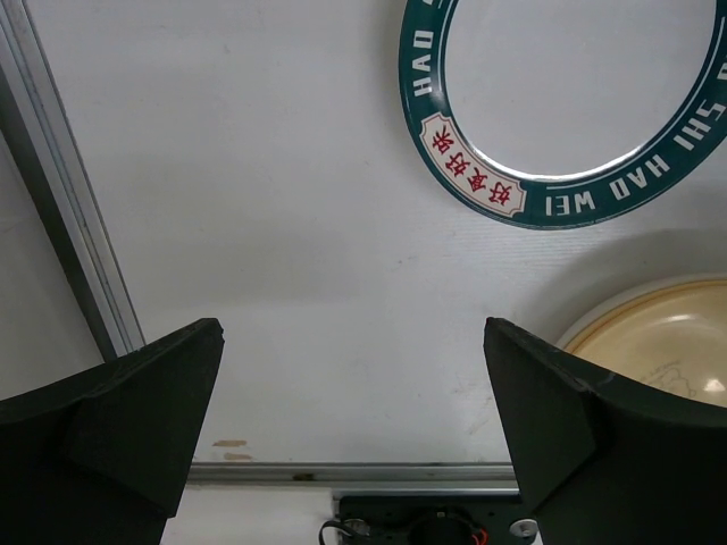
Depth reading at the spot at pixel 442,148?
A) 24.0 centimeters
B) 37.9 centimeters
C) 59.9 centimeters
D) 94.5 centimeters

A

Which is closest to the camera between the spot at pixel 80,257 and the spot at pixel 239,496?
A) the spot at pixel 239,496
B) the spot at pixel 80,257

B

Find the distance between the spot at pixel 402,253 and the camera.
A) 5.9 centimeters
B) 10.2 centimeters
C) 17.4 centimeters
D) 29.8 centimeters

D

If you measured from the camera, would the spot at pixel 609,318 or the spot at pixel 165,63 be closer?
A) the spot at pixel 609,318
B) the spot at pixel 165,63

B

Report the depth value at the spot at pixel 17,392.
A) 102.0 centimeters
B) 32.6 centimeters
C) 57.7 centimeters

B

